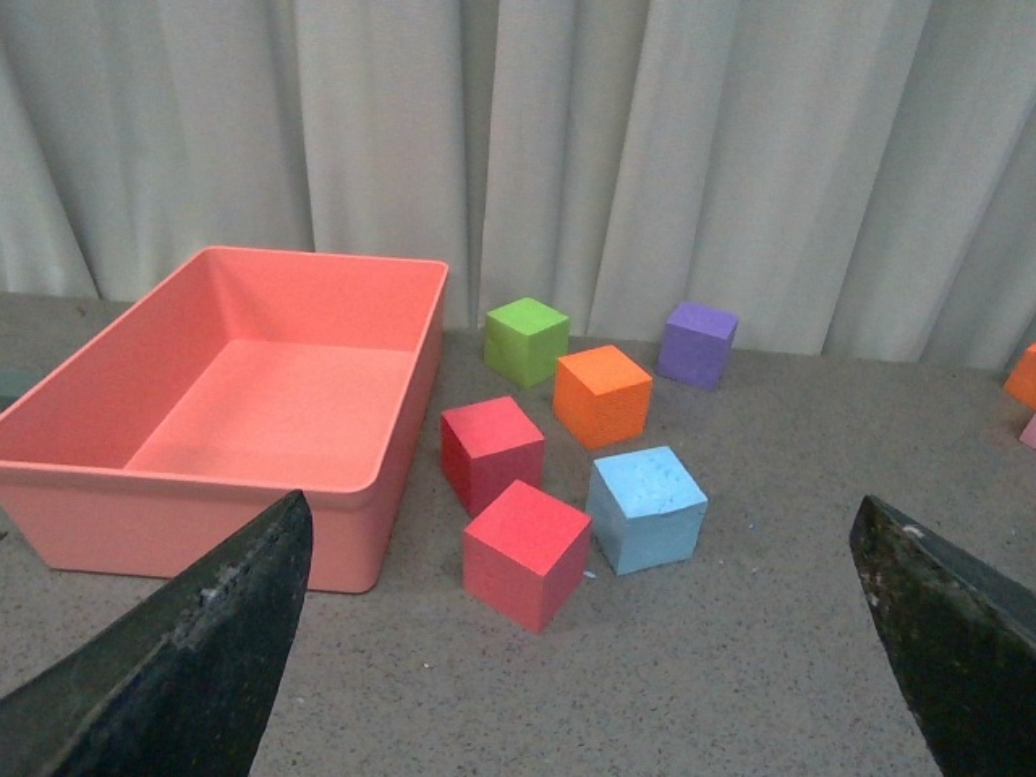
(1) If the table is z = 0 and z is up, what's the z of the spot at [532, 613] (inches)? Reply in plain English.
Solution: Its height is 0.8 inches.
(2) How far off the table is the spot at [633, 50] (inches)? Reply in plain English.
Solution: It's 11.4 inches up.
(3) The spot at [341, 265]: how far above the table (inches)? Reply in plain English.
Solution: Its height is 3.7 inches.
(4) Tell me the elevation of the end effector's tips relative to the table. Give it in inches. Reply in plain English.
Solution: The tips are 10.9 inches up.
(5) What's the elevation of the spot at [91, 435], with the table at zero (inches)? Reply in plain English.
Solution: Its height is 2.0 inches.
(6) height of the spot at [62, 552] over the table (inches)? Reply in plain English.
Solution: Its height is 0.9 inches.
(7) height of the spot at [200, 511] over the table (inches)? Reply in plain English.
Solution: It's 3.0 inches up.
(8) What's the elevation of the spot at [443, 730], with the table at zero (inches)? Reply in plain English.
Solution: It's 0.0 inches up.
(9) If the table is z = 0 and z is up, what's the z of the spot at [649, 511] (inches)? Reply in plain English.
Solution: It's 2.3 inches up.
